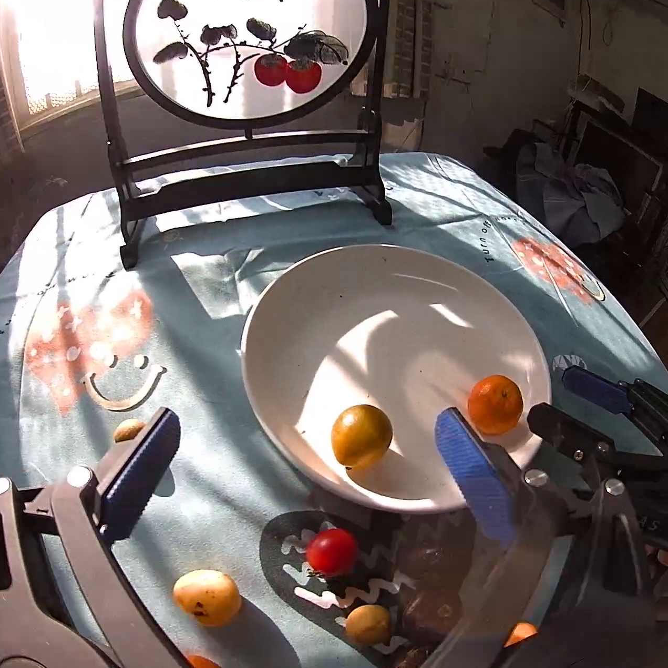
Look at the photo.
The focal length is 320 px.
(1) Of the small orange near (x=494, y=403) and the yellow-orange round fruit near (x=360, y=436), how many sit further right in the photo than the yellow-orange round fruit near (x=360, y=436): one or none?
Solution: one
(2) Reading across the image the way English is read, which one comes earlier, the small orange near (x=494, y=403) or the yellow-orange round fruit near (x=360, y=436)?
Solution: the yellow-orange round fruit
